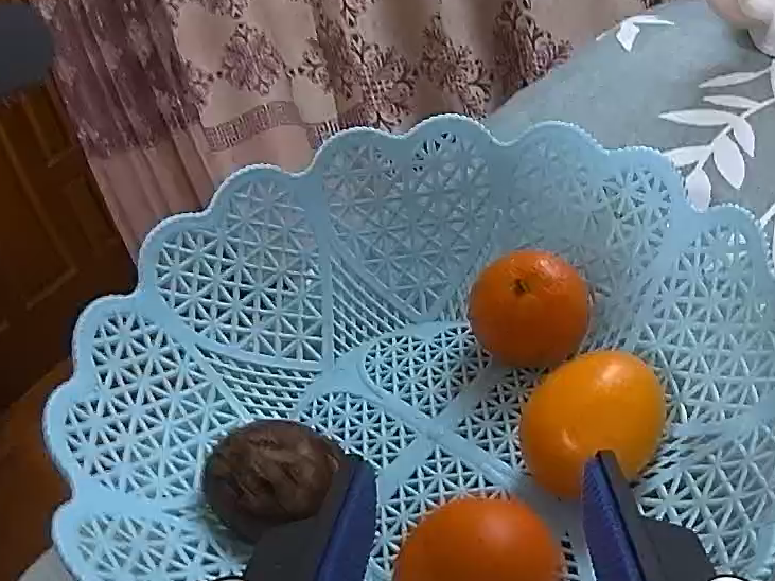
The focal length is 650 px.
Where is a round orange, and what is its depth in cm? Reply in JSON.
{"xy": [604, 401], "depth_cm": 16.9}
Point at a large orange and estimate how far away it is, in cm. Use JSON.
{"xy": [475, 574], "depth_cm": 12.2}
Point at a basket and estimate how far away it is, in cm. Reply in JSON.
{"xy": [316, 291], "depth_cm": 24.7}
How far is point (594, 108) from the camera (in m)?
0.346
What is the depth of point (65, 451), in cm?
14.9
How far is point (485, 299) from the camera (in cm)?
21.4
